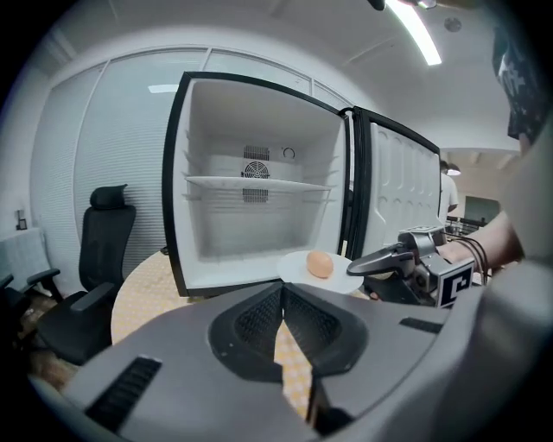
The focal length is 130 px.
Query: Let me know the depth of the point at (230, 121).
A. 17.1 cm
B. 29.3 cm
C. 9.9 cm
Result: B.
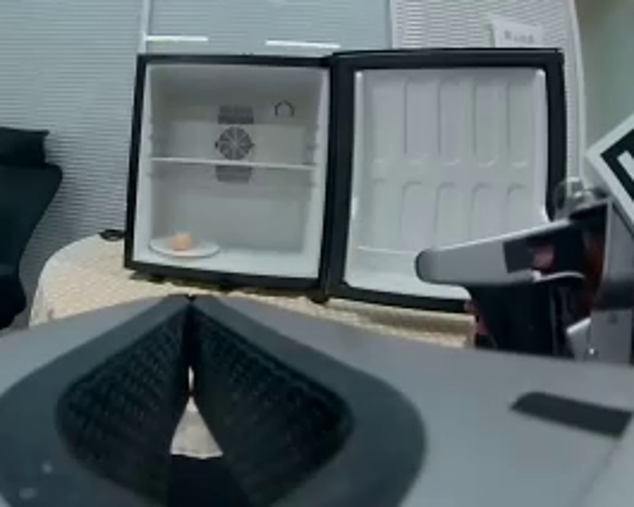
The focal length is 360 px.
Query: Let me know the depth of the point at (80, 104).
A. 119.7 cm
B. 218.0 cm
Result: A.
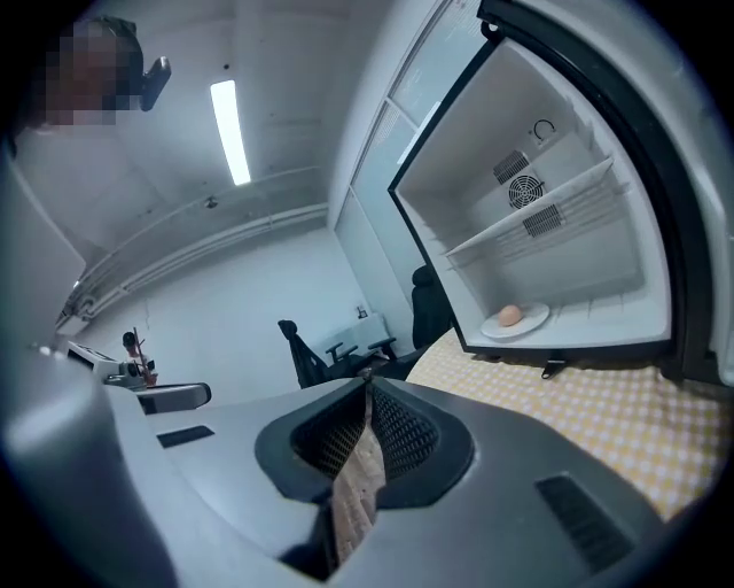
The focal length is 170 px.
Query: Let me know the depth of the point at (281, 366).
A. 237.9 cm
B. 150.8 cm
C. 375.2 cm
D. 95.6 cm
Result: A.
